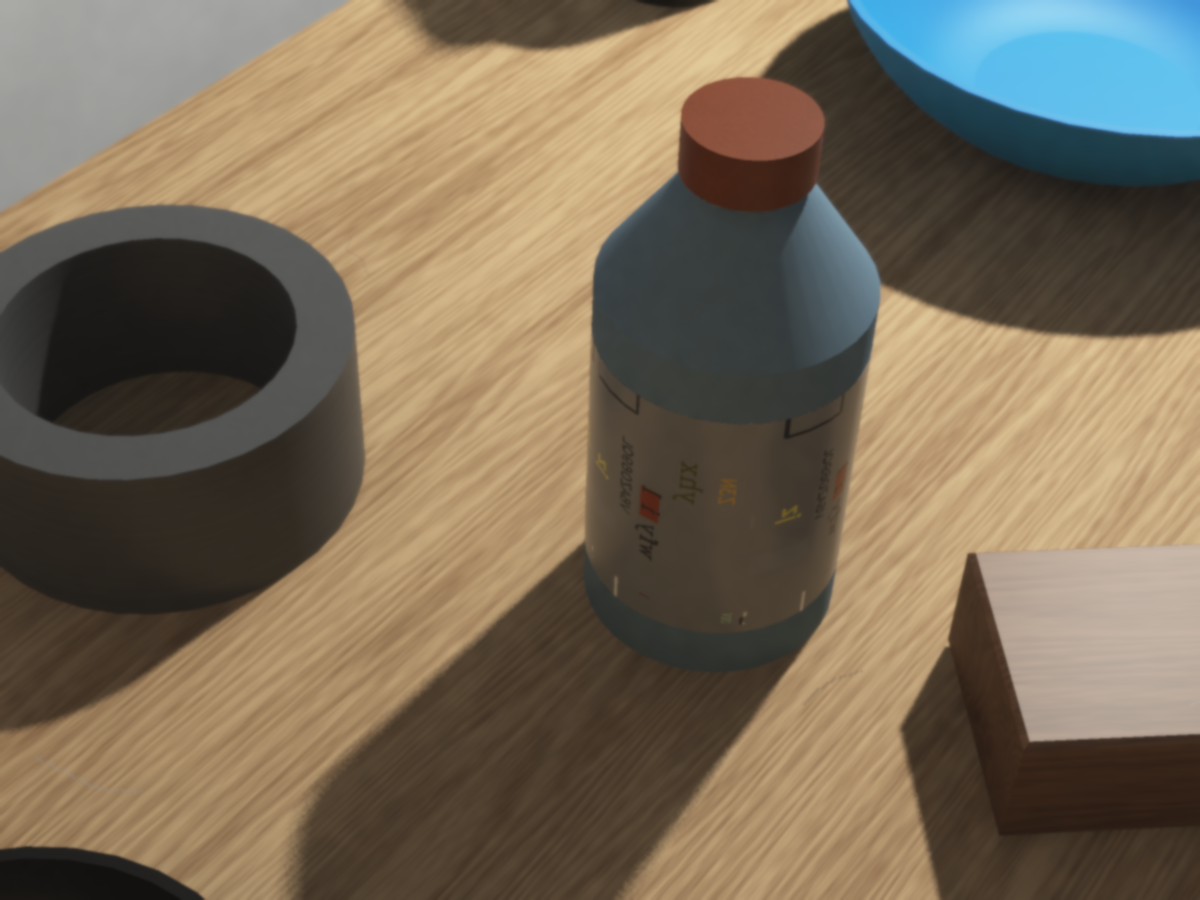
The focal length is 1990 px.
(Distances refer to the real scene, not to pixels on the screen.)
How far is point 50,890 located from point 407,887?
0.078 m

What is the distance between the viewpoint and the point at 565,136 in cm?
65.0

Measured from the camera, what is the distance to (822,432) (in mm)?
443

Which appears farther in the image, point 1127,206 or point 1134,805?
point 1127,206

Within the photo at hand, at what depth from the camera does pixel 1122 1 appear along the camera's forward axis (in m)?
0.702

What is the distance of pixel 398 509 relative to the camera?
528mm

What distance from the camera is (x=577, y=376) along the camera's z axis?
22.32 inches

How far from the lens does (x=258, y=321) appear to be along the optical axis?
21.28 inches

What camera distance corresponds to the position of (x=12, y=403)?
0.483 meters

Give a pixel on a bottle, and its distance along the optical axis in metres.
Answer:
(726, 390), 0.425 metres

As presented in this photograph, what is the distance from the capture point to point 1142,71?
2.228 feet

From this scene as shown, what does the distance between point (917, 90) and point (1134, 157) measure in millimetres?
69

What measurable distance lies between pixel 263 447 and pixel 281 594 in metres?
0.047

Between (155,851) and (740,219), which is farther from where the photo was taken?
(155,851)

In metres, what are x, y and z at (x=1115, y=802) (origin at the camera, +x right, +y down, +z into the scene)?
(0.117, 0.080, 0.451)

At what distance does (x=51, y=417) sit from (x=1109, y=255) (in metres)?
0.319

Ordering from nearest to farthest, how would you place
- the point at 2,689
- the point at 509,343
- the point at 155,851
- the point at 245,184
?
the point at 155,851, the point at 2,689, the point at 509,343, the point at 245,184

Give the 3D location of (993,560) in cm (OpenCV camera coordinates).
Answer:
(9.3, 2.6, 47.3)
